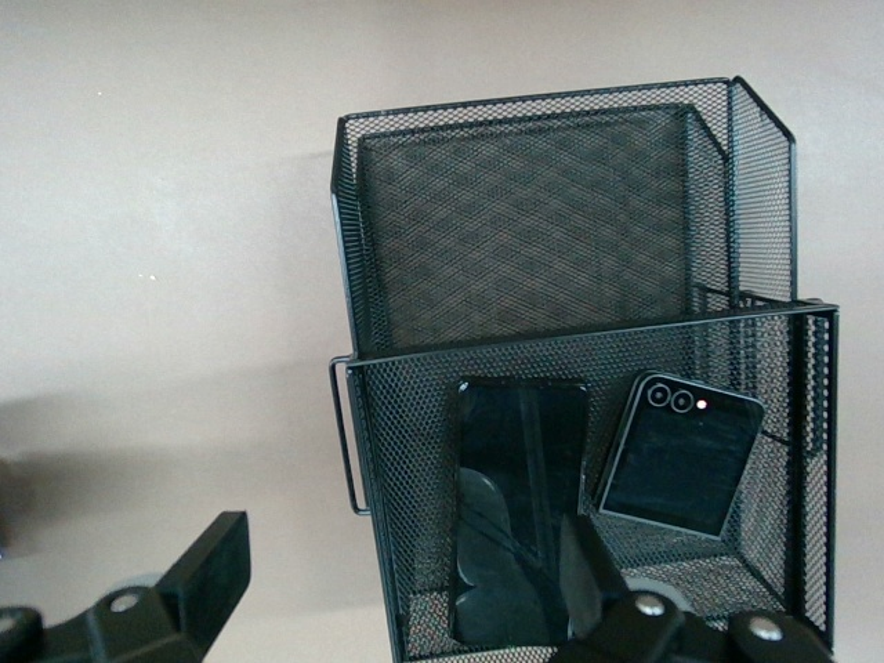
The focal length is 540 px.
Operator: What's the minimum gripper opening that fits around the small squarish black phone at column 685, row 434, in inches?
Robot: 2.8 in.
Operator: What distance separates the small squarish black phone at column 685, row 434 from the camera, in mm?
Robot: 282 mm.
